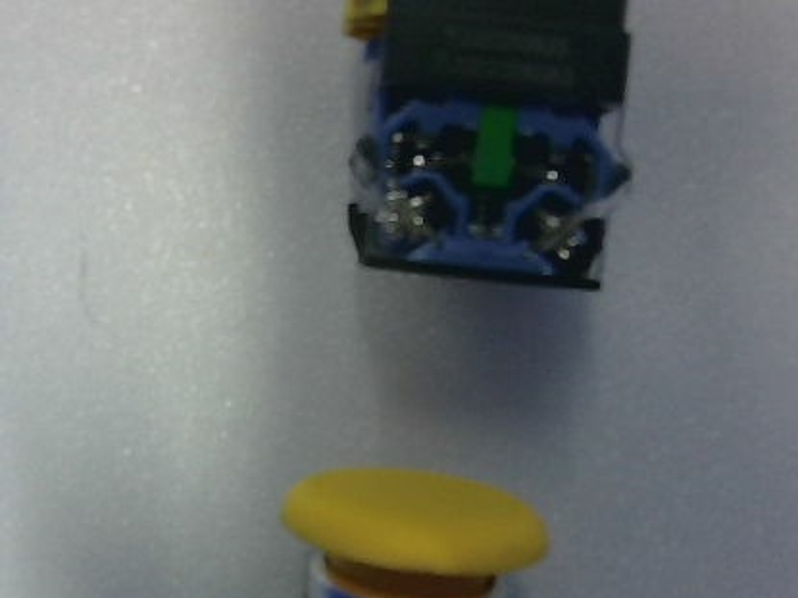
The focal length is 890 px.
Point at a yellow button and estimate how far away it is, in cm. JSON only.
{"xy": [387, 518], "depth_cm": 13.4}
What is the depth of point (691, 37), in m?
0.149
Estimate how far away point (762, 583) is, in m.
0.158
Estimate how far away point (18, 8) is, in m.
0.153
